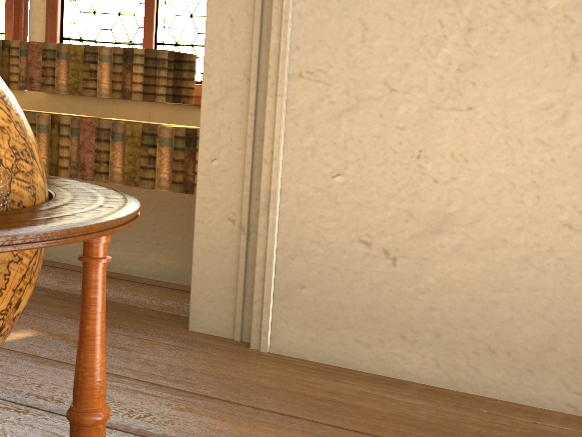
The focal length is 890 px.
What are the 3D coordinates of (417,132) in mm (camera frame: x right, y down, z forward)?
(562, -380, 3894)

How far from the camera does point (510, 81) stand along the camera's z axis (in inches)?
145

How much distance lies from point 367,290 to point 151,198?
2.21m

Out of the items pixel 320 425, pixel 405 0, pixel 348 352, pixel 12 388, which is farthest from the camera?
pixel 348 352

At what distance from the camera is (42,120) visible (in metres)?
5.34

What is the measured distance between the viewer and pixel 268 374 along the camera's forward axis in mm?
3989

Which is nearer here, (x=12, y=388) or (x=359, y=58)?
(x=12, y=388)

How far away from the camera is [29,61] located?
535 centimetres

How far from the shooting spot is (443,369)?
12.9 ft

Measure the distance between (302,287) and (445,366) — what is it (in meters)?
0.78

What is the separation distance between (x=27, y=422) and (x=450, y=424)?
1.59 meters

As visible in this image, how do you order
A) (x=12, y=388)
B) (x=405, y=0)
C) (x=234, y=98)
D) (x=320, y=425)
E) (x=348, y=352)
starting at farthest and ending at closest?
(x=234, y=98) → (x=348, y=352) → (x=405, y=0) → (x=12, y=388) → (x=320, y=425)

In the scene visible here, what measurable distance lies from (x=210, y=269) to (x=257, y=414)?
1.24 m

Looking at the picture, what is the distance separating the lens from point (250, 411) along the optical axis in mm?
3505

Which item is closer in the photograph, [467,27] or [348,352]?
[467,27]

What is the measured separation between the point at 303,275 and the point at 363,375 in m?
0.55

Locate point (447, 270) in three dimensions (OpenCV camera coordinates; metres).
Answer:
(0.69, 0.23, 3.88)

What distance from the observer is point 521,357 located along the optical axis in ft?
12.3

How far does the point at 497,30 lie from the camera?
3691 millimetres

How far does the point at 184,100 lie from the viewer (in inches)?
205

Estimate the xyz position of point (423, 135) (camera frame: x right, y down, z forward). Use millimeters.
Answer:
(587, -366, 3882)

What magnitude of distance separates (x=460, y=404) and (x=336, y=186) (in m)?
1.14

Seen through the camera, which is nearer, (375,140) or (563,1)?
(563,1)
